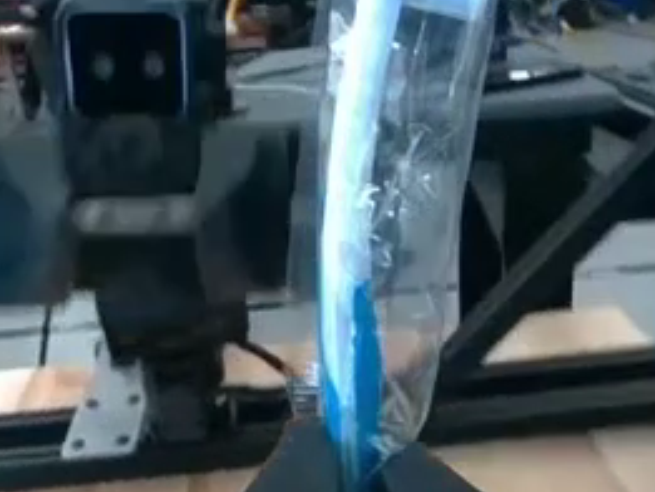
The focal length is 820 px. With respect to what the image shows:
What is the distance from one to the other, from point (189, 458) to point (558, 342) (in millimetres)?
304

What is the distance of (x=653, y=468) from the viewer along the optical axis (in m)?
0.506

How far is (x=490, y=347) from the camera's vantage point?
0.531 metres

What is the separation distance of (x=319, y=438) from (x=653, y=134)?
446mm

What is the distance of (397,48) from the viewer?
0.333ft

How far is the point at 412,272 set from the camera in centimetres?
10.2

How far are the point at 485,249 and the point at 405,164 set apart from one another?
0.845 meters

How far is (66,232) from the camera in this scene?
28.8 centimetres

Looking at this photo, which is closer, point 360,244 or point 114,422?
point 360,244

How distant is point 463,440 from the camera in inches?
21.31

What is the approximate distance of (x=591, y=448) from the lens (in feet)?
1.738

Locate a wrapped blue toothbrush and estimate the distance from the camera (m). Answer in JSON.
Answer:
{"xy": [380, 159], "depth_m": 0.101}

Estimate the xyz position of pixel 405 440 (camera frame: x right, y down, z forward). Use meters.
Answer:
(0.009, 0.024, 0.098)

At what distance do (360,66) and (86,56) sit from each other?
0.691 ft

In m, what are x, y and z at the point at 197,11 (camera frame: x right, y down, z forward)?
(-0.047, -0.084, 0.298)

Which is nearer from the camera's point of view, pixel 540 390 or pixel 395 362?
pixel 395 362

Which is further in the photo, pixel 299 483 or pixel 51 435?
pixel 51 435

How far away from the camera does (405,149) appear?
102mm
